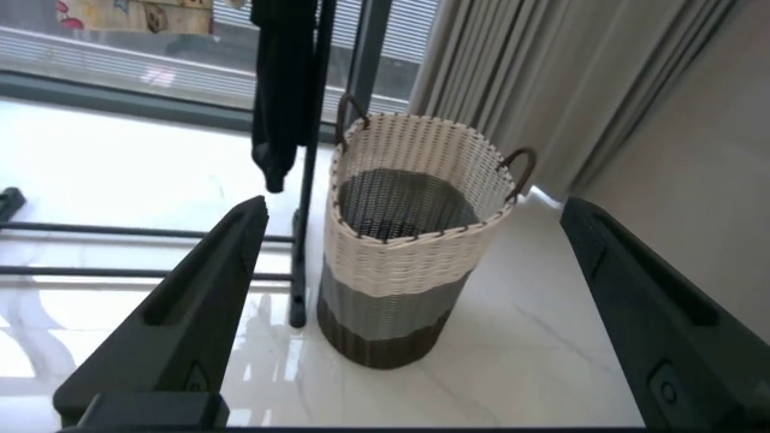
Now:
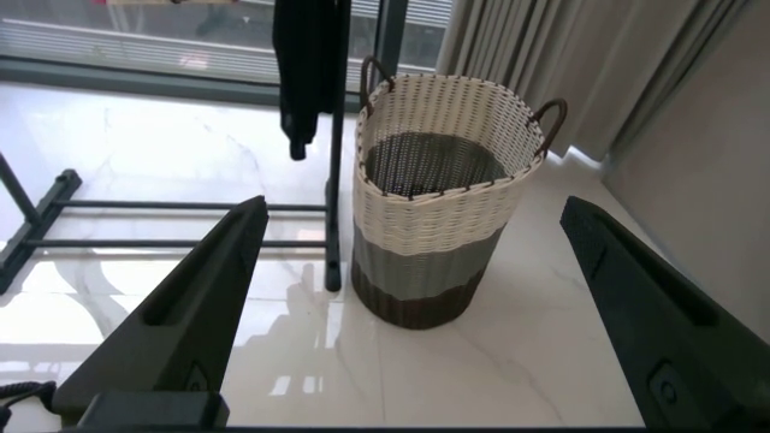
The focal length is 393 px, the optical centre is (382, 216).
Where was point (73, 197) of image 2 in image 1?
[14, 219]
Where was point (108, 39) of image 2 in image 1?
[67, 46]
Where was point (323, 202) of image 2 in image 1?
[290, 233]
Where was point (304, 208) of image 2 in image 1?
[271, 239]
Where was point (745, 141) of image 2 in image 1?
[689, 191]
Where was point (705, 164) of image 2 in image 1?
[655, 209]
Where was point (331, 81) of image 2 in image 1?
[306, 114]
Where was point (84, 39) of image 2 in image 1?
[42, 48]
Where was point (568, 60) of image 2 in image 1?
[533, 105]
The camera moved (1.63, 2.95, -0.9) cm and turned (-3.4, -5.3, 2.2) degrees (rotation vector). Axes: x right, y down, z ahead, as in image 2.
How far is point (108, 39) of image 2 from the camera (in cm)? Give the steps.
Same point in image 1: (67, 46)
Lens distortion: small
With the camera's turn undone = (67, 46) rotated by (3.4, 5.3, -2.2) degrees = (109, 41)
Shift in y = 41 - 39 = 2 px, too small to triangulate
Depth by eye ≈ 137.3 cm
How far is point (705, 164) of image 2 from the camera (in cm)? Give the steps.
Same point in image 1: (655, 209)
Lens distortion: small
With the camera's turn undone = (655, 209) rotated by (3.4, 5.3, -2.2) degrees = (713, 172)
Shift in x = 713 - 705 = 8 px, too small to triangulate
Depth by eye ≈ 124.6 cm
